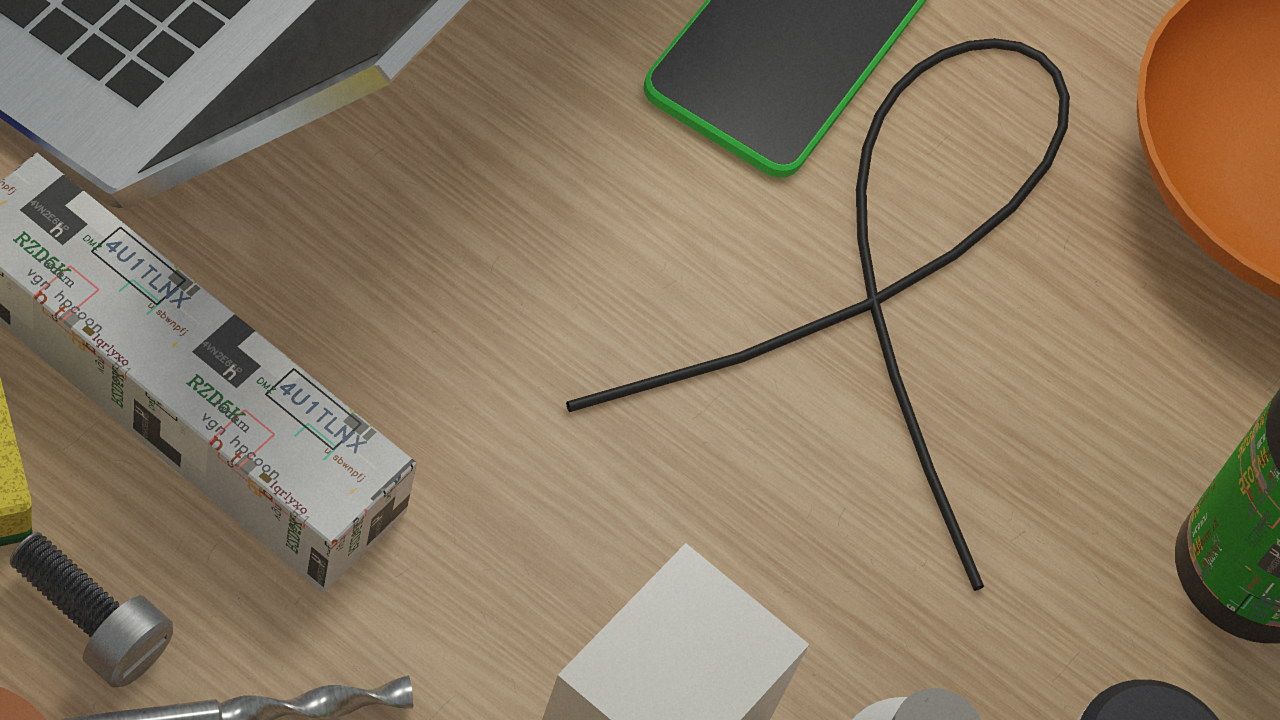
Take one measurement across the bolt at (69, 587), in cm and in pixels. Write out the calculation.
True size ~ 6.3 cm
Endpoints: (20, 543), (152, 663)
Apparent size = sqrt((152 - 20)**2 + (663 - 543)**2) = 178 px
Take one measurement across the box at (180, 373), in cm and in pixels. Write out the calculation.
True size ~ 5.8 cm
Endpoints: (131, 433), (232, 312)
Apparent size = sqrt((232 - 131)**2 + (433 - 312)**2) = 158 px
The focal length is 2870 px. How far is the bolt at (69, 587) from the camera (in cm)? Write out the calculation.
Distance = focal length * true size / apparent size = 2870 * 6.3 / 178 = 101.6 cm
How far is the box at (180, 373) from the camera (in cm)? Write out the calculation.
Distance = focal length * true size / apparent size = 2870 * 5.8 / 158 = 105.4 cm
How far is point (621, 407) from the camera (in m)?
1.094
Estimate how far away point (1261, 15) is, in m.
1.217
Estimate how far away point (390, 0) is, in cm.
100.7
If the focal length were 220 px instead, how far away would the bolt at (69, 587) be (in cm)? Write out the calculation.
Distance = focal length * true size / apparent size = 220 * 6.3 / 178 = 7.8 cm
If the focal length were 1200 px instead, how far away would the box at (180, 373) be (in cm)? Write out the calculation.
Distance = focal length * true size / apparent size = 1200 * 5.8 / 158 = 44.1 cm
